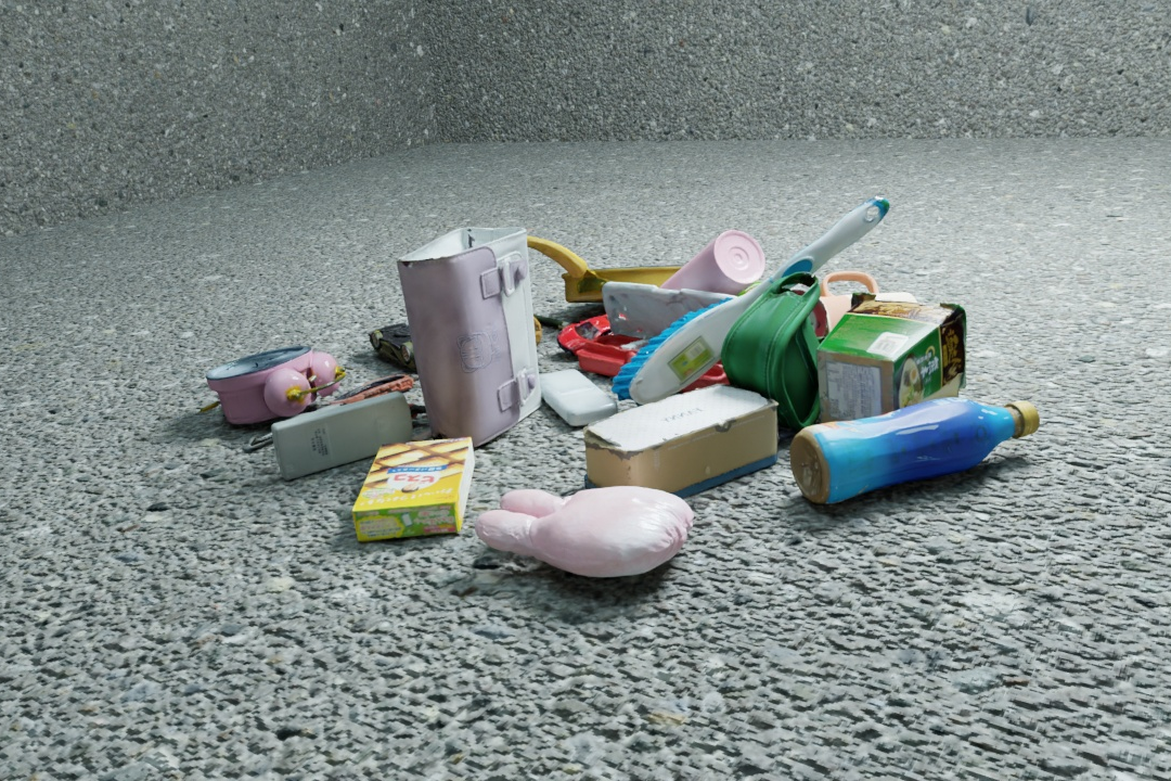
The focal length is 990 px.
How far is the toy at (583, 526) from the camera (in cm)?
75.6
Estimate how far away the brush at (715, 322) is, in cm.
99.4
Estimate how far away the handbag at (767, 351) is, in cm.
94.5
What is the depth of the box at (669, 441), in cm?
87.6
